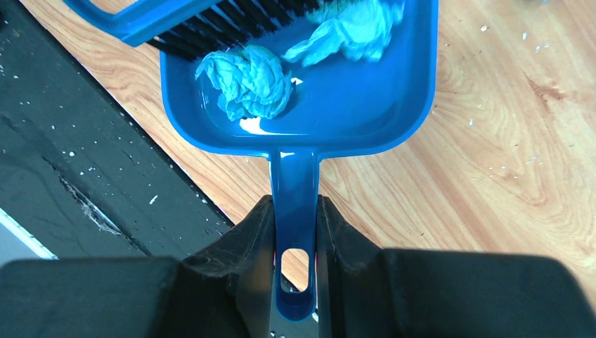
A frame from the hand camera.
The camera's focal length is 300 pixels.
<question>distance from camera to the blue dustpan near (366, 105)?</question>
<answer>The depth is 14.1 cm.</answer>
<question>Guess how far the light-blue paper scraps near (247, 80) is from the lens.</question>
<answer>About 12.9 cm from the camera.</answer>
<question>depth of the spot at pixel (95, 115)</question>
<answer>I'd say 19.7 cm.</answer>
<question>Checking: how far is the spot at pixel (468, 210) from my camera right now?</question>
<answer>It's about 19.8 cm away.</answer>
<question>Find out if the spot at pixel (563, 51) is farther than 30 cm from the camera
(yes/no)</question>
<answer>no</answer>
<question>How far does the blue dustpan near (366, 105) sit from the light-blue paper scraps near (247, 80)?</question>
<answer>roughly 5.6 cm</answer>
